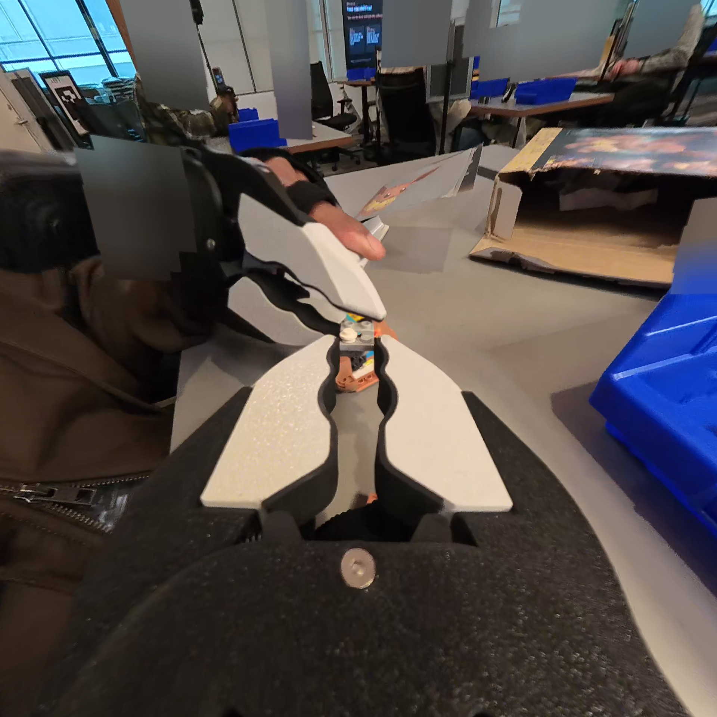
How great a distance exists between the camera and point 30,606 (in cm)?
14.6

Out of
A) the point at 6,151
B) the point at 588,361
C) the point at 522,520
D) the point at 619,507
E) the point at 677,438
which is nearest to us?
the point at 522,520

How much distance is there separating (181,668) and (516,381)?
24.6cm

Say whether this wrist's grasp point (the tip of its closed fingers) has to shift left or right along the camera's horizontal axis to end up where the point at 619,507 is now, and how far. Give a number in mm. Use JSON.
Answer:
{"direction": "right", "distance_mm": 145}

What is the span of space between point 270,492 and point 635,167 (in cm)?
46.6

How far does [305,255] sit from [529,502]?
0.128 m

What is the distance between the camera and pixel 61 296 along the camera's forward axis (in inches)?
10.94

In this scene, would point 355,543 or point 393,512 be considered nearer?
point 355,543

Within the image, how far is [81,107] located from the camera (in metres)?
1.746

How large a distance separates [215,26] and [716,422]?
7463mm

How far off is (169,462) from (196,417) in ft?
0.614

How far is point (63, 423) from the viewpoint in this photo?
0.691 feet

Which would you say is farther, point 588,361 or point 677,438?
point 588,361

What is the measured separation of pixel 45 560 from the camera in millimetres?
159

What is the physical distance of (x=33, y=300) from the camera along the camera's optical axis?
256 mm

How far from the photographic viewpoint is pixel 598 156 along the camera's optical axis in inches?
14.26

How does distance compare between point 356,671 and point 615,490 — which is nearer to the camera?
point 356,671

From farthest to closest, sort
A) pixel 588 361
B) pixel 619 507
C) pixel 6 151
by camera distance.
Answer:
1. pixel 588 361
2. pixel 619 507
3. pixel 6 151

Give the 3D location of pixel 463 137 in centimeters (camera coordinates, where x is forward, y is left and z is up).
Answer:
(212.8, -74.4, 156.3)

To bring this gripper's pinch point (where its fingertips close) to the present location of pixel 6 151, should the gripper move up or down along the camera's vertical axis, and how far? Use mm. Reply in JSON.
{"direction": "up", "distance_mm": 73}

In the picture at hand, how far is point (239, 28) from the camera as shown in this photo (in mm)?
4894

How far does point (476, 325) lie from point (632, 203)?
0.353 m

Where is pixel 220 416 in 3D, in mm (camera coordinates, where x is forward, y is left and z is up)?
(83, 38, -16)

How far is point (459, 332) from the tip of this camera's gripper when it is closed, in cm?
16.8

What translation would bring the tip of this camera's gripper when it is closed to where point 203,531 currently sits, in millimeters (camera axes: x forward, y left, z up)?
(-86, 29, -42)

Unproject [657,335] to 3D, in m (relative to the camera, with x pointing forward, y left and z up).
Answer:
(0.153, -0.152, 0.012)

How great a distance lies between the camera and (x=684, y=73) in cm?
251.1
